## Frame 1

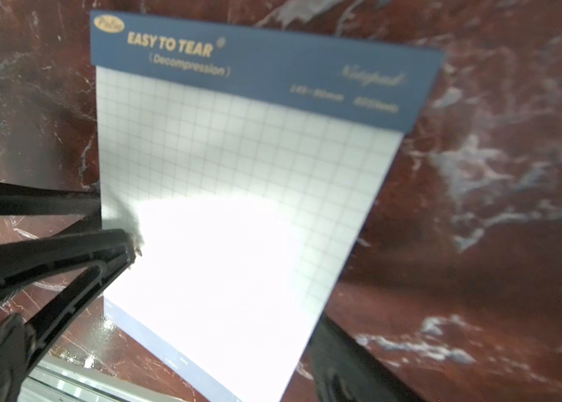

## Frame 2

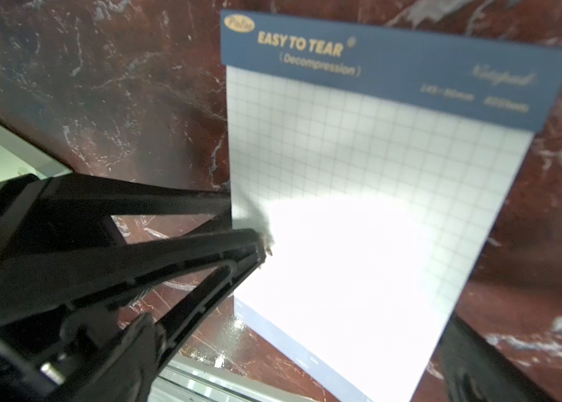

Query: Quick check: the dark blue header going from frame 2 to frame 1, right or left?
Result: left
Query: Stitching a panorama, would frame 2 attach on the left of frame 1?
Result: yes
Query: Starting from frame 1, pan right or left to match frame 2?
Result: left
